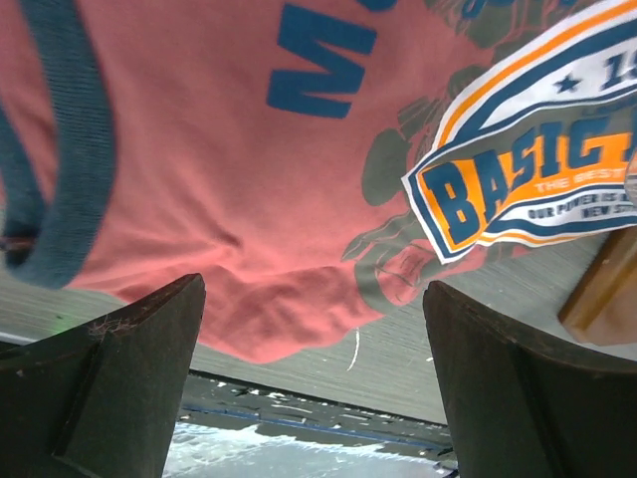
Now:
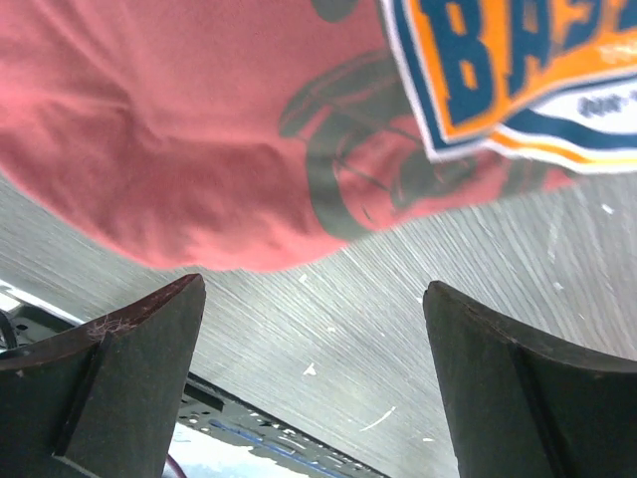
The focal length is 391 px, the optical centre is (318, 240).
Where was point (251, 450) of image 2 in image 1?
[256, 430]
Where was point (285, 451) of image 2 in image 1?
[294, 421]
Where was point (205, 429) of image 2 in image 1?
[188, 418]
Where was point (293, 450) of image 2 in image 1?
[302, 418]
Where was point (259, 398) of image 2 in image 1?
[206, 361]
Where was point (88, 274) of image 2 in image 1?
out of view
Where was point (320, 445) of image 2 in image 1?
[323, 403]
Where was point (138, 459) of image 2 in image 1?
on the gripper
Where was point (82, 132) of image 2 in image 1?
out of view
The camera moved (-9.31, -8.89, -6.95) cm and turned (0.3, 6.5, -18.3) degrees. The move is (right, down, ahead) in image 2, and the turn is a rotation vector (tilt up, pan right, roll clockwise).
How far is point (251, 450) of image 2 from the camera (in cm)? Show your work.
In image 1: (256, 430)
Lens distortion: small
Corrected for the turn = (256, 430) rotated by (-0.3, -6.5, 18.3) degrees = (150, 402)
Parallax in x = 150 - 251 = -101 px
Pixels from centre = 150 - 318 = -168 px
Depth = (focal length × move right - pixels from centre × move ahead) / parallax = (391 × (-9.31) - (-168) × (-6.95)) / (-101) = (-3640.21 - 1167.6) / (-101) = -4807.81 / (-101) = 47.6 cm
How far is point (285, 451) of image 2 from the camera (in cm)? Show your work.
In image 1: (294, 421)
Lens distortion: small
Corrected for the turn = (294, 421) rotated by (-0.3, -6.5, 18.3) degrees = (192, 403)
Parallax in x = 192 - 285 = -93 px
Pixels from centre = 192 - 318 = -126 px
Depth = (focal length × move right - pixels from centre × move ahead) / parallax = (391 × (-9.31) - (-126) × (-6.95)) / (-93) = (-3640.21 - 875.7) / (-93) = -4515.91 / (-93) = 48.6 cm
